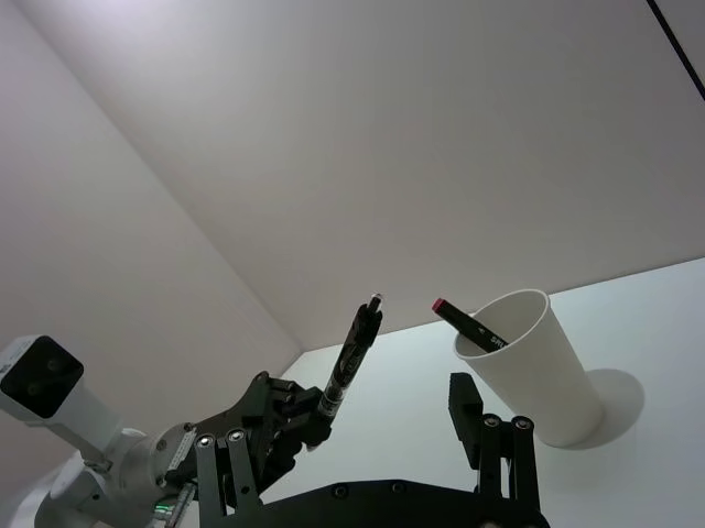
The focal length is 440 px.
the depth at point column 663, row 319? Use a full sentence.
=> Along the camera's viewing axis, point column 663, row 319 is 41 cm out.
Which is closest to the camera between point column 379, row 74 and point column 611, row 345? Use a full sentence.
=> In the depth comparison of point column 379, row 74 and point column 611, row 345, the closer one is point column 611, row 345.
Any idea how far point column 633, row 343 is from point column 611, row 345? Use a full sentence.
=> The distance separating point column 633, row 343 and point column 611, row 345 is roughly 2 cm.
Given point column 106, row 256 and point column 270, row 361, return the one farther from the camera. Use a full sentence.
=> In terms of distance to the camera, between point column 106, row 256 and point column 270, row 361 the larger belongs to point column 270, row 361.
